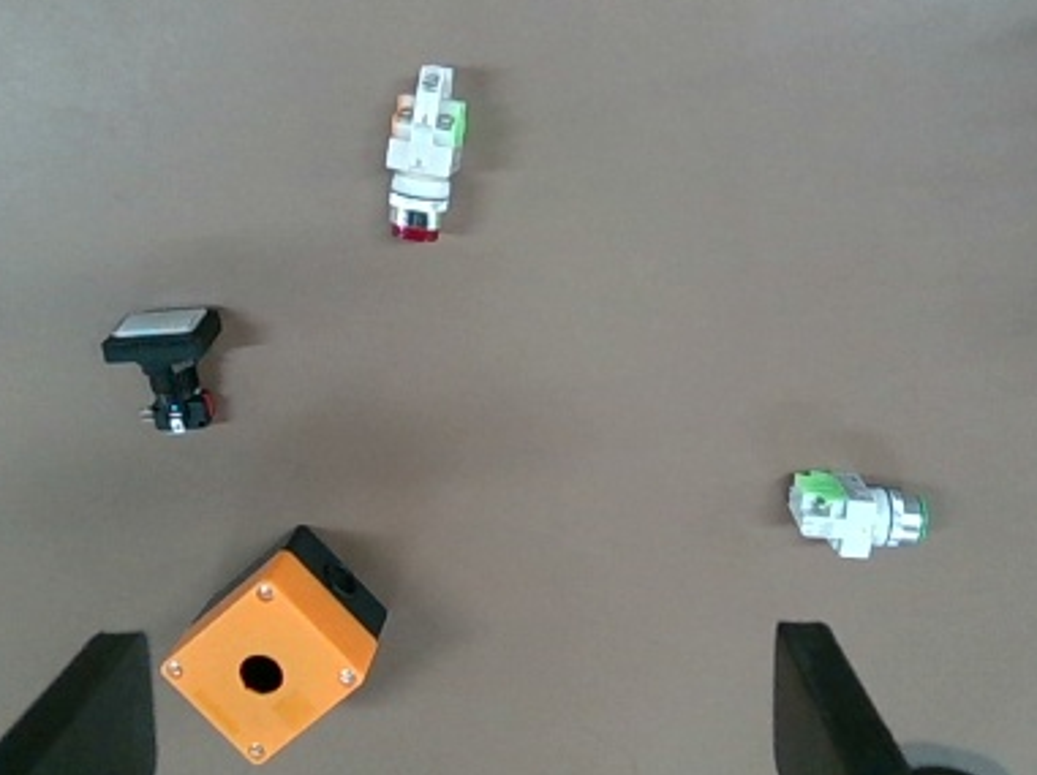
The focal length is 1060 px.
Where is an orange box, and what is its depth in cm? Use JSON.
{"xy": [284, 643], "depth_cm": 50.9}
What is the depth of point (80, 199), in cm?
53.8
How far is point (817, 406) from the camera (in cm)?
53.9
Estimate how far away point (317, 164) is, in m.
0.53
